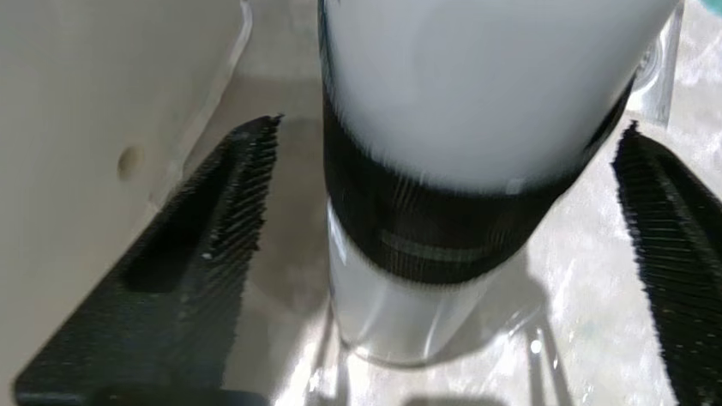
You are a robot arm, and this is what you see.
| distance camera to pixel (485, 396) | 24.3 centimeters |
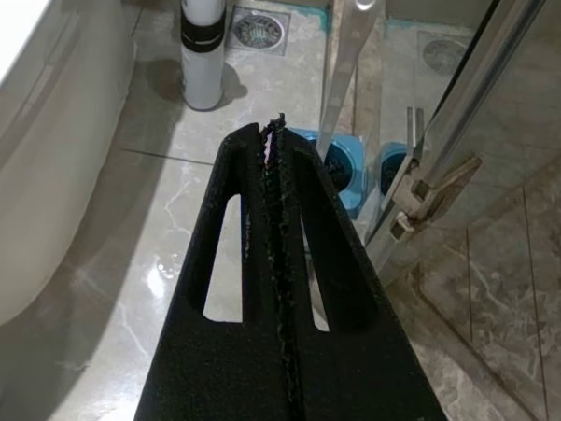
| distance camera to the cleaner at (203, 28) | 77.0 centimeters |
